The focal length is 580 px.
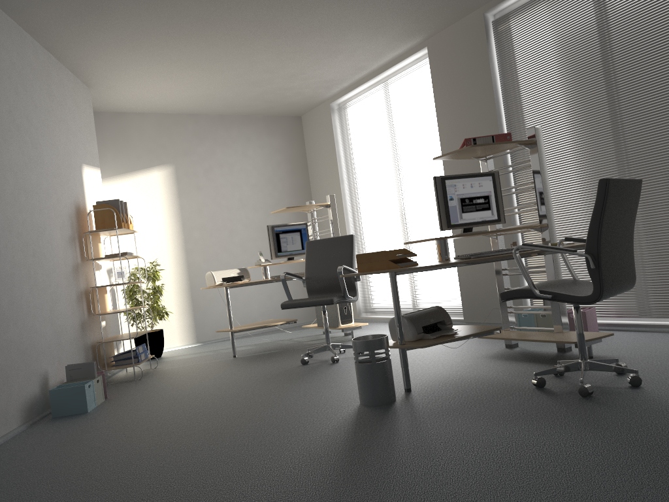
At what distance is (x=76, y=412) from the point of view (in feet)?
13.3

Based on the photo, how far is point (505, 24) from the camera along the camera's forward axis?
5256 millimetres

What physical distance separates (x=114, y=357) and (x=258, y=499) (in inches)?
144

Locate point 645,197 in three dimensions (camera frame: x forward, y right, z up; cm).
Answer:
(432, 232, 40)

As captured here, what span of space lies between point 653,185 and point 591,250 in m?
1.90

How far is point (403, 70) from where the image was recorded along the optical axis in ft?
21.7

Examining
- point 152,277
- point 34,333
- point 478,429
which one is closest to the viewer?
point 478,429

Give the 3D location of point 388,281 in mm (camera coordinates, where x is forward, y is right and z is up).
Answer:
(7360, 685, -386)

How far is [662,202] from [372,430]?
2.91 m

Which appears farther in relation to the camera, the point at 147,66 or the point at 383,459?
the point at 147,66

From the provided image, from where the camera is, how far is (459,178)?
13.1 ft

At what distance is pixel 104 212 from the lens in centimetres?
539

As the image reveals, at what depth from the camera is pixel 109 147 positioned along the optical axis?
23.0 feet

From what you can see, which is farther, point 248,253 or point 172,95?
point 248,253

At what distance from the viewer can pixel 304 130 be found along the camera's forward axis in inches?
331

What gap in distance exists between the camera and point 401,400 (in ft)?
10.7

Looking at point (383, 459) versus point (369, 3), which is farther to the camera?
point (369, 3)

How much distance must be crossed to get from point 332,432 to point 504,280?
6.99ft

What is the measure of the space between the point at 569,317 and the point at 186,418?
2957 mm

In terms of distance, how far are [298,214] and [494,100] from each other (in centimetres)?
365

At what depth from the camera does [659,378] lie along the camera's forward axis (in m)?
3.02

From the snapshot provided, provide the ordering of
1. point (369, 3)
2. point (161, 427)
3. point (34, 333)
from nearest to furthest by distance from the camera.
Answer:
point (161, 427) → point (34, 333) → point (369, 3)

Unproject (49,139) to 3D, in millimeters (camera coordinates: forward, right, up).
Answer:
(4890, -2407, 940)
